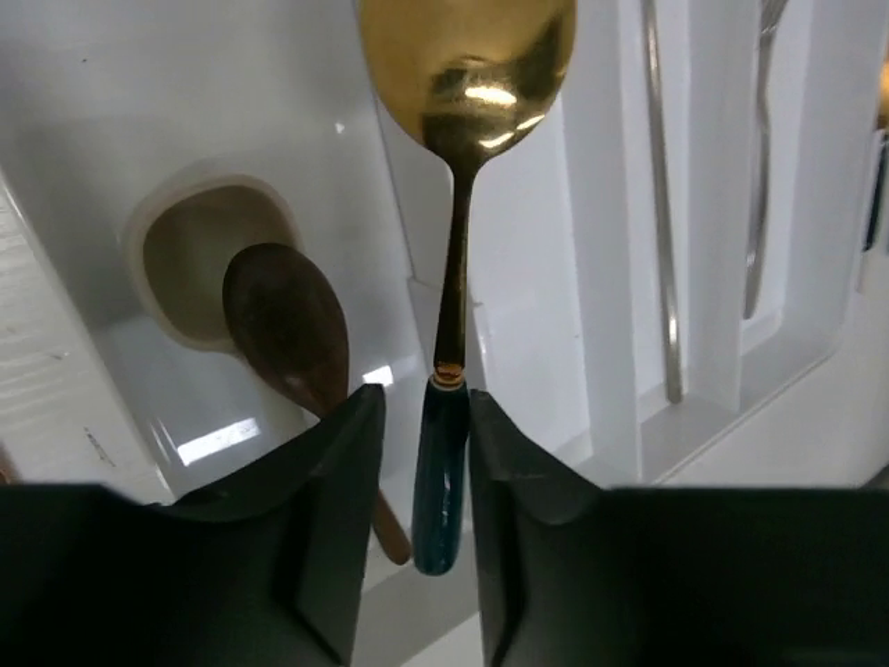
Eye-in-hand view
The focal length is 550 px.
side-to-side offset of the wooden spoon seen at (285, 320) from fingertips
(in mm) Leave out the unit. Count right as positive. -> -36
Please estimate how far the wooden spoon seen at (285, 320) lies ahead of the gripper tips along its pointing axis. (in mm) Leave out the unit. -> 13
